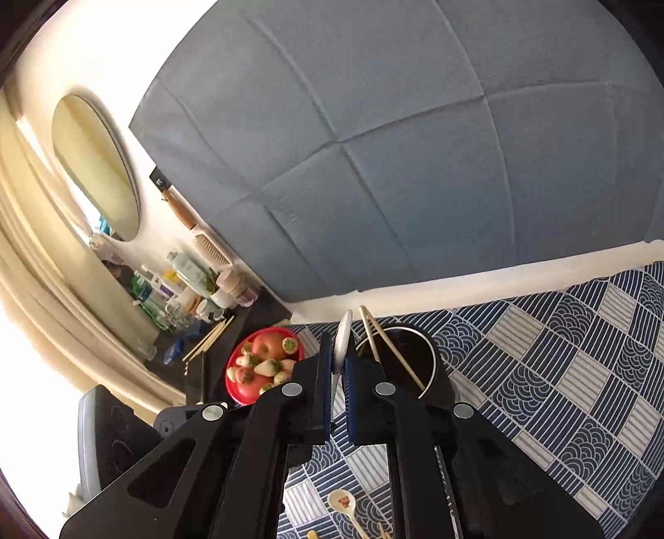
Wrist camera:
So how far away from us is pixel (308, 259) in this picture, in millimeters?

534 mm

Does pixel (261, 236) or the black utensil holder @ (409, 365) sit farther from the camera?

pixel (261, 236)

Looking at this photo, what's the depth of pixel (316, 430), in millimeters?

68 mm

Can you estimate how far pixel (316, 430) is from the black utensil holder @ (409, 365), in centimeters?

23.6 cm

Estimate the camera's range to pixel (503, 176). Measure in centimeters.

27.4 cm

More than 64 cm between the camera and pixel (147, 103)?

no

